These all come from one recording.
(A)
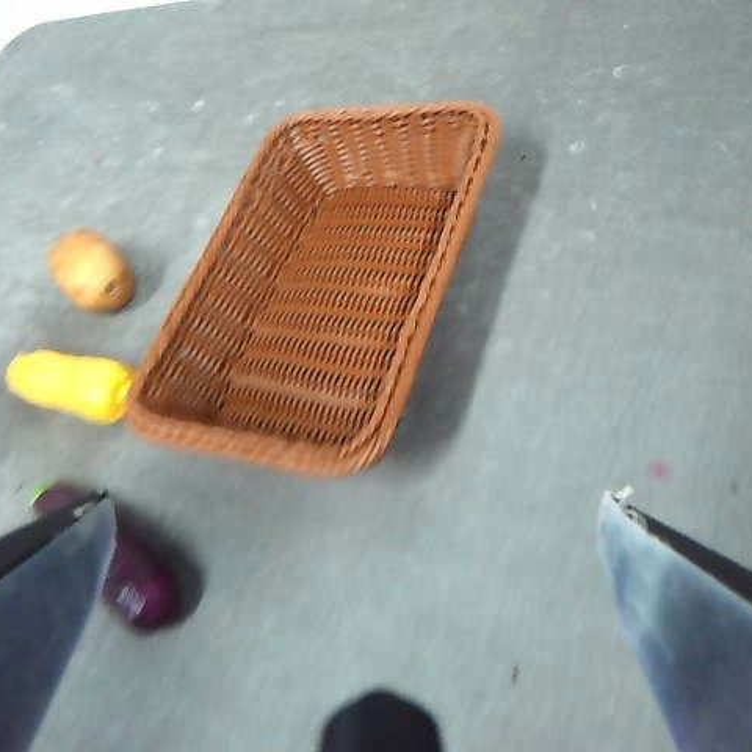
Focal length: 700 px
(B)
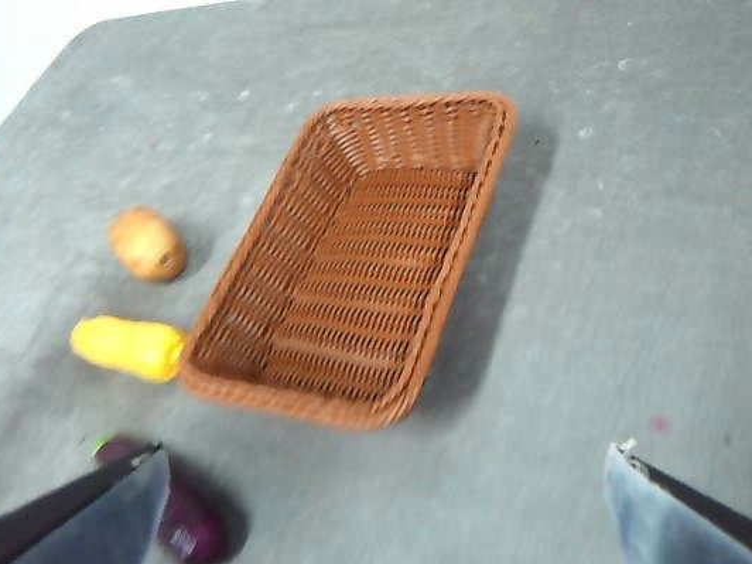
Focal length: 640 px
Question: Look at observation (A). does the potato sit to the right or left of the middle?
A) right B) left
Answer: B

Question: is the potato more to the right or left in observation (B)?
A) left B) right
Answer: A

